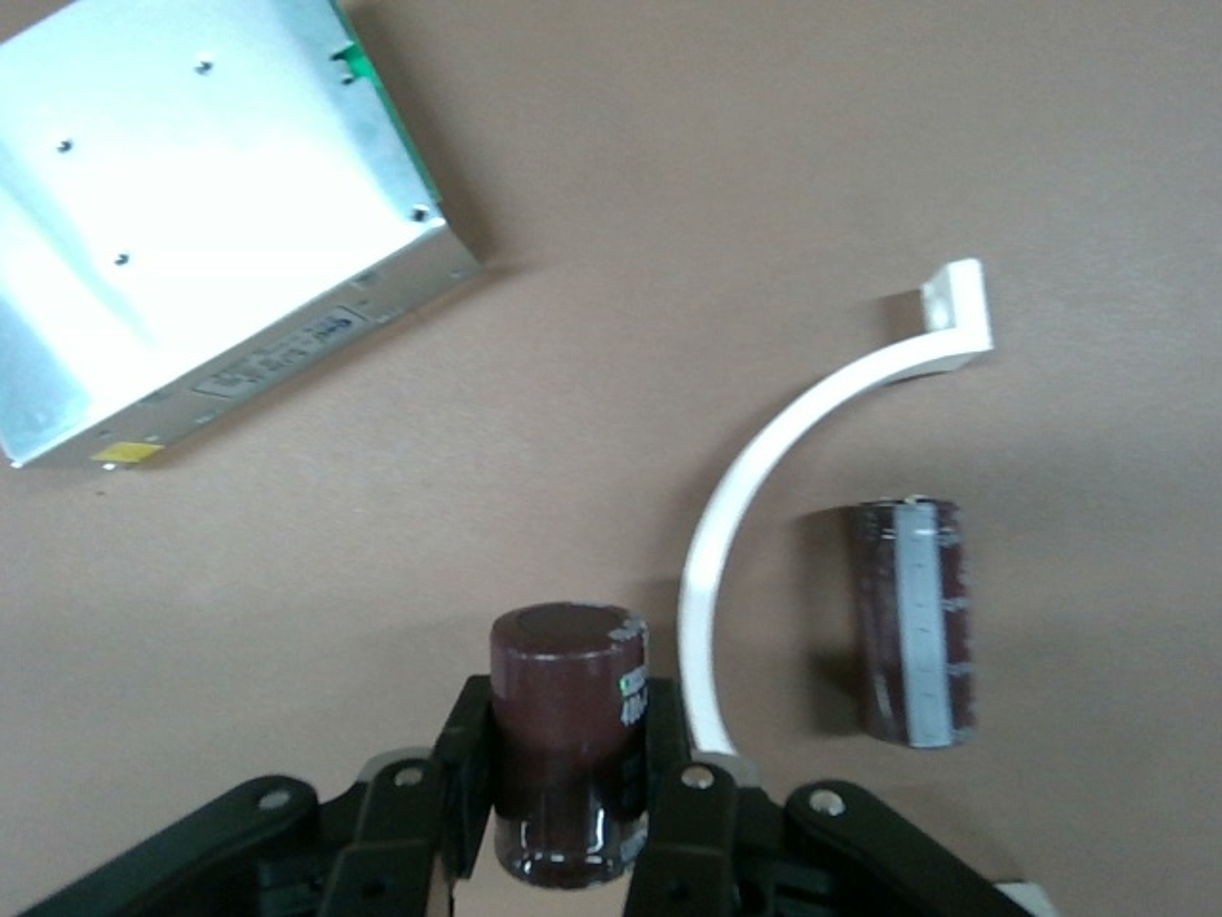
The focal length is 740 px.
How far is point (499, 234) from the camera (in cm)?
22.2
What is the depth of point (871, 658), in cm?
19.2
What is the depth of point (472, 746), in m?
0.13
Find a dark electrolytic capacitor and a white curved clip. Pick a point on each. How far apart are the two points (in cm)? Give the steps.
Dark electrolytic capacitor: pixel (919, 705), depth ≈ 18.4 cm
White curved clip: pixel (957, 335), depth ≈ 18.9 cm
Offset in the image plane ≈ 9.4 cm
Depth offset = 18.9 − 18.4 = 0.5 cm
Distance = √(offset in the image plane² + depth offset²) = √(9.4² + 0.5²) = 9.4 cm
